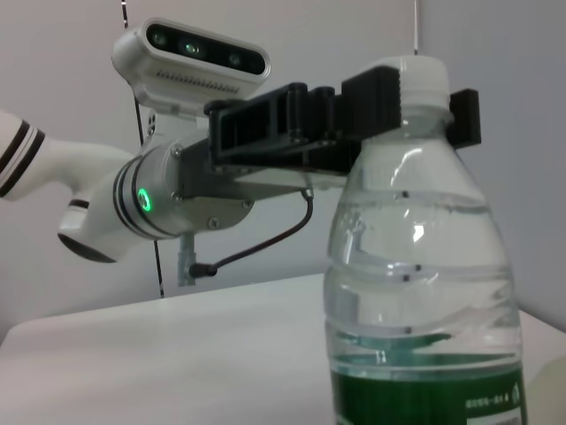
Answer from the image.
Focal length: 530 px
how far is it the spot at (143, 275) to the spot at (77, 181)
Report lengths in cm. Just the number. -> 37.5
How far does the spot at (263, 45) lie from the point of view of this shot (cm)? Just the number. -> 73.8
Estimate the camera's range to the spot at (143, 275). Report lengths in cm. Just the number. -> 76.3
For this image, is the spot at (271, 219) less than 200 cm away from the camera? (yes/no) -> yes
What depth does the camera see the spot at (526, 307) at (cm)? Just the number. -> 65.7
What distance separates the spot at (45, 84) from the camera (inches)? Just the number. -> 26.6
